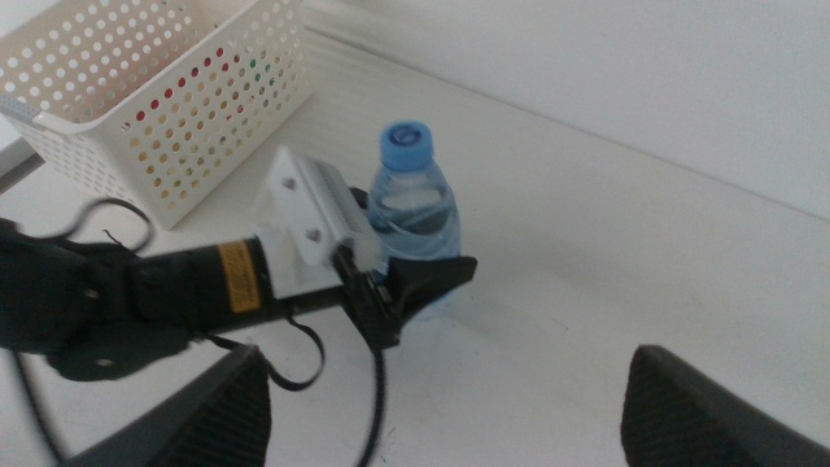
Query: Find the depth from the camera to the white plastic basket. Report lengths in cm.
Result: That's 46 cm.
